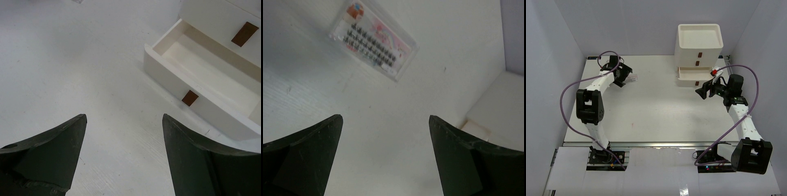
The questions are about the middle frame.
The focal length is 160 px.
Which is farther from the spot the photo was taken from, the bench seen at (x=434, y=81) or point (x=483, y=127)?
Point (x=483, y=127).

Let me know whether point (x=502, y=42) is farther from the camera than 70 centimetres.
Nope.

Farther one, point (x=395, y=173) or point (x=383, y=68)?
Point (x=395, y=173).

